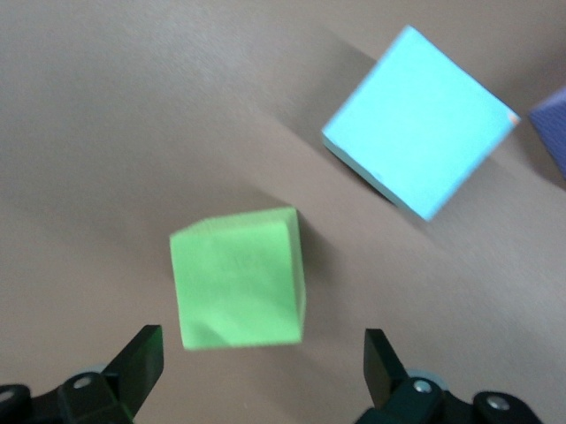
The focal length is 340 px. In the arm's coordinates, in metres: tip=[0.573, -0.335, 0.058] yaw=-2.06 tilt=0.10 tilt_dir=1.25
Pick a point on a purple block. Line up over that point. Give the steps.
Purple block: at (546, 117)
Going straight down, the gripper lands at: (265, 342)
Gap right in the image ≈ 0.148 m
Gap up in the image ≈ 0.111 m
Image right, in the arm's axes = (cos(yaw), sin(yaw)) = (cos(-2.06), sin(-2.06)) = (-0.470, -0.883)
Image up, in the arm's axes = (-sin(yaw), cos(yaw)) = (0.883, -0.470)
Move = gap right × image right + gap up × image up = 0.148 × (-0.470, -0.883) + 0.111 × (0.883, -0.470) = (0.028, -0.183) m
Target = tip + move = (0.573, -0.335) + (0.028, -0.183) = (0.601, -0.518) m
Distance to move = √(0.028² + (-0.183)²) = 0.185 m
Lined up before moving (within 0.02 m)? 0.185 ≥ 0.02, so no
